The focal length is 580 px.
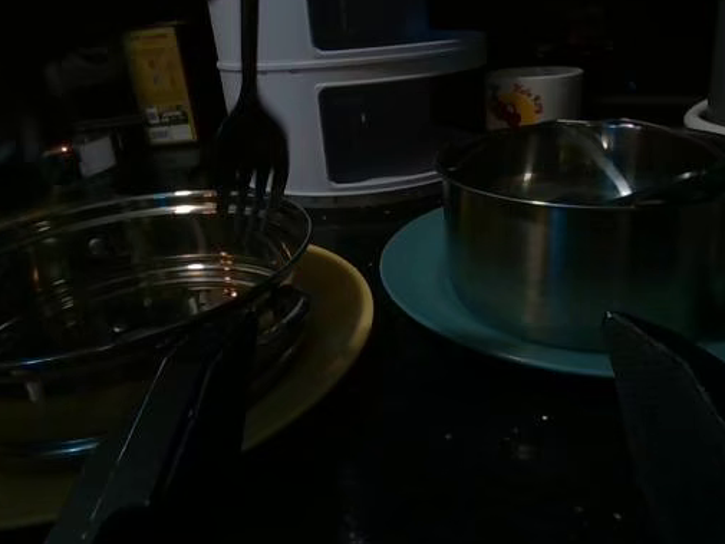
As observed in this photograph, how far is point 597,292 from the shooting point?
22.9cm

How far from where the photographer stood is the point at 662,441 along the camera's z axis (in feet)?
0.28

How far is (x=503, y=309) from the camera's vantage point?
0.26 metres

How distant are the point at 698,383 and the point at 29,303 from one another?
0.921 feet

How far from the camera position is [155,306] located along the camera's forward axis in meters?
0.28

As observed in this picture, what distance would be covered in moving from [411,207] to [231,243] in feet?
0.60

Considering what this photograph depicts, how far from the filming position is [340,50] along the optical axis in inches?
16.00

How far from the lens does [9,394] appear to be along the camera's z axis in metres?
0.19

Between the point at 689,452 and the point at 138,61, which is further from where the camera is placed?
the point at 138,61

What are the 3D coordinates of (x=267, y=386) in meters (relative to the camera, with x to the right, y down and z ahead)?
(-0.037, 0.044, 0.228)

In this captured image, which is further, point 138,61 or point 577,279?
point 138,61

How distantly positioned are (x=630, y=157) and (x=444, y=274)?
0.12 meters

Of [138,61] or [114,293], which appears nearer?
[114,293]

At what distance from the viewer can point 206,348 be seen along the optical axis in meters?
0.09

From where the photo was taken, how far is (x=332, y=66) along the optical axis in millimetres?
408

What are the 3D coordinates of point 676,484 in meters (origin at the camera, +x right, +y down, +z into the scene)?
(0.045, 0.030, 0.081)

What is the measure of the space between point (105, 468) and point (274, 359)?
6.45 inches
